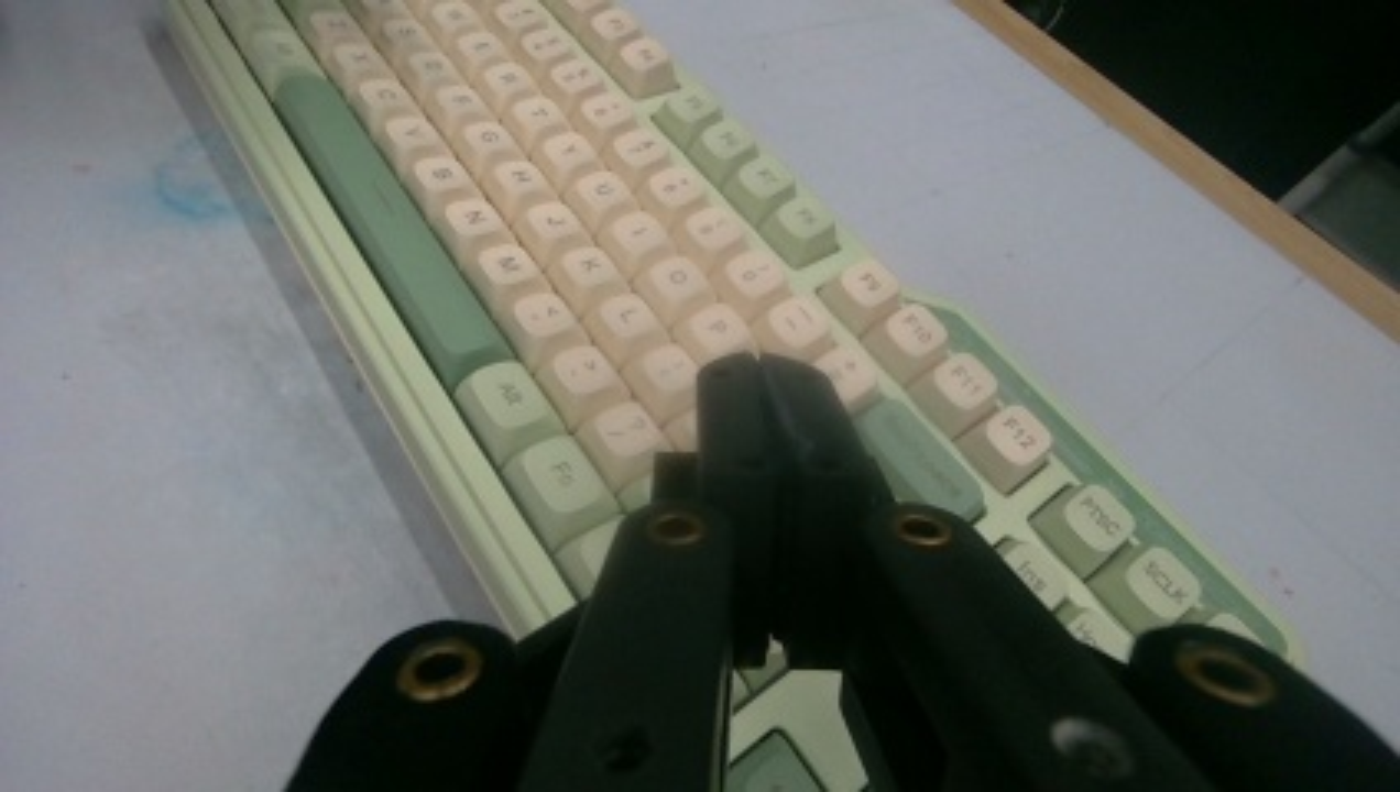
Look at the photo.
How wide does the long green spacebar at pixel (450, 321) measure? Roughly is fine.
=> Approx. 2 cm
What is the distance between the long green spacebar at pixel (450, 321) and the keyboard at pixel (562, 239), measured point to point? Roughly is fine.
=> Approx. 4 cm
